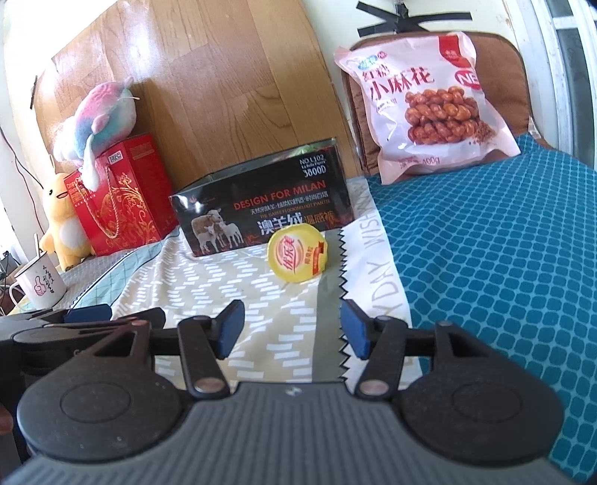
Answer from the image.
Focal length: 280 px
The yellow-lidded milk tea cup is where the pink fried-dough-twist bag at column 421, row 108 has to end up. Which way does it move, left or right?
Left

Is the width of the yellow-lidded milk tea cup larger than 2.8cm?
Yes

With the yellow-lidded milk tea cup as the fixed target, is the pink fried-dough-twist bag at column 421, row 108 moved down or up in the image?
Down

